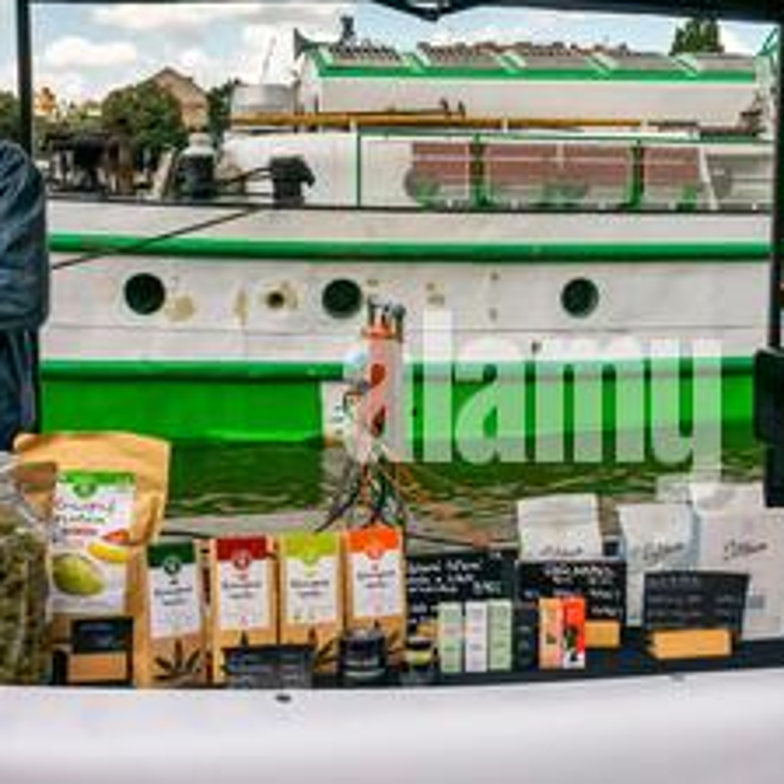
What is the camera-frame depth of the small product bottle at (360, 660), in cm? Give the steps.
Edges: (362, 628), (362, 686)
True size across the line of sight: about 7.6 cm
Size in the image = 686 - 628 = 58 px
Focal length: about 1450 px
Depth = focal length * true size / size in the image = 1450 * 7.6 / 58 = 190.0 cm
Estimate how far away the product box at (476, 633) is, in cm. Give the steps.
Edges: (475, 601), (474, 673)
True size across the line of sight: about 9.8 cm
Size in the image = sqrt((475 - 474)^2 + (673 - 601)^2) = 72 px
Depth = focal length * true size / size in the image = 1450 * 9.8 / 72 = 197.4 cm
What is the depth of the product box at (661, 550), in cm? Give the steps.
Edges: (629, 502), (639, 626)
True size across the line of sight: about 18.1 cm
Size in the image = sqrt((639 - 629)^2 + (626 - 502)^2) = 124 px
Depth = focal length * true size / size in the image = 1450 * 18.1 / 124 = 211.7 cm
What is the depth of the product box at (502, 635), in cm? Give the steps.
Edges: (500, 599), (500, 672)
True size across the line of sight: about 9.8 cm
Size in the image = 672 - 599 = 73 px
Depth = focal length * true size / size in the image = 1450 * 9.8 / 73 = 194.7 cm
